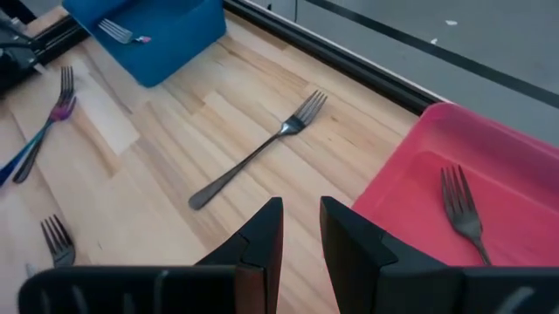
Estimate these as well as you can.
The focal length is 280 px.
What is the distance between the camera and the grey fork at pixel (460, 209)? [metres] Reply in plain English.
The depth of the grey fork at pixel (460, 209) is 0.27 m.

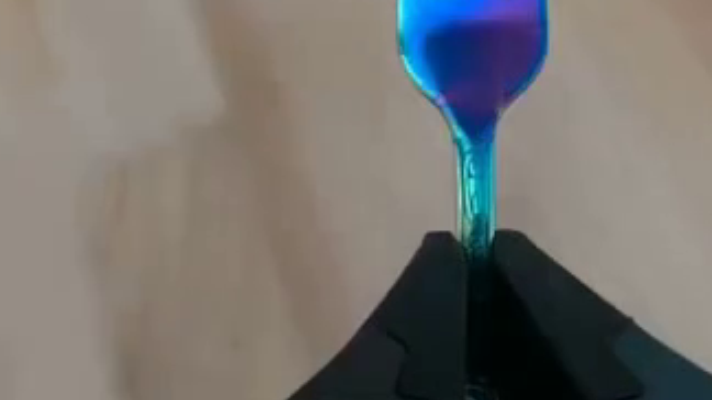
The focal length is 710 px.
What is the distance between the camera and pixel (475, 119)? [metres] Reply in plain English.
The depth of pixel (475, 119) is 0.10 m.

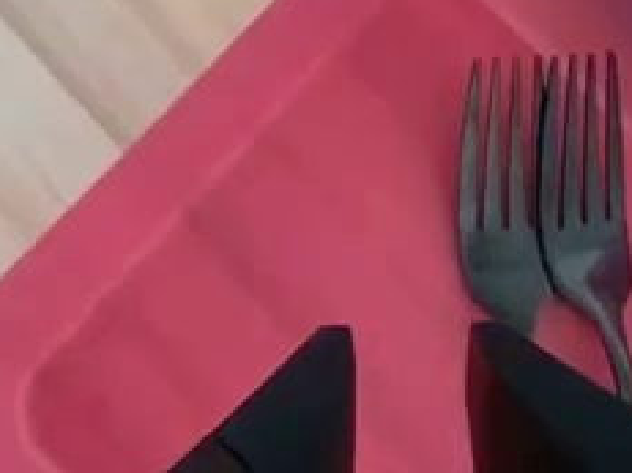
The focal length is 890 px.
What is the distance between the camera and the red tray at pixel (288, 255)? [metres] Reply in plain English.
The depth of the red tray at pixel (288, 255) is 0.23 m.

